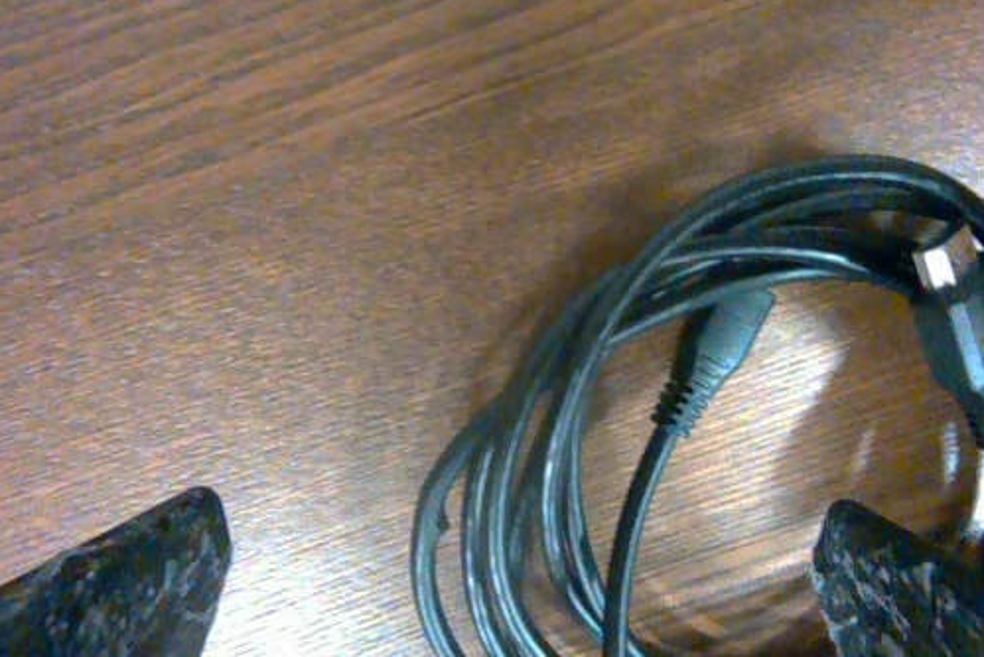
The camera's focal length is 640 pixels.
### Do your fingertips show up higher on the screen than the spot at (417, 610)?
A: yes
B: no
A: yes

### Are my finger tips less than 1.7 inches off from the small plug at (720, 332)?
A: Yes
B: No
B: No

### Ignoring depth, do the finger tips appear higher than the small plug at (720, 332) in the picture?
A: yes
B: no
B: no

